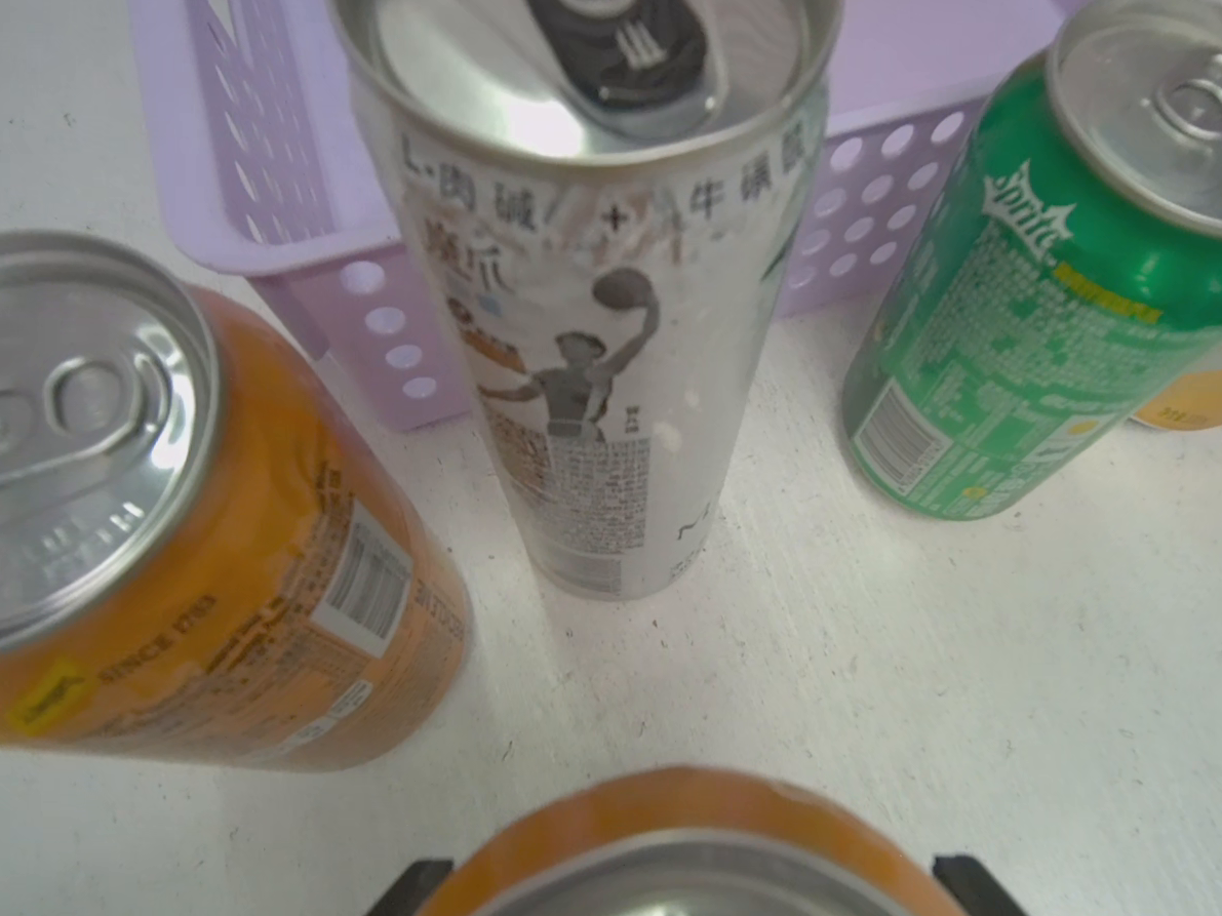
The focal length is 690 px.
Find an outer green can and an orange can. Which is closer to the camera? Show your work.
Outer green can: at (1158, 161), depth ≈ 11.9 cm
Orange can: at (50, 503), depth ≈ 8.1 cm
Comparison: 8.1 < 11.9
Closer: orange can
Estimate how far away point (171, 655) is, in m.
0.085
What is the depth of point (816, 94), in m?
0.078
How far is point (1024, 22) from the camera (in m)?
0.305
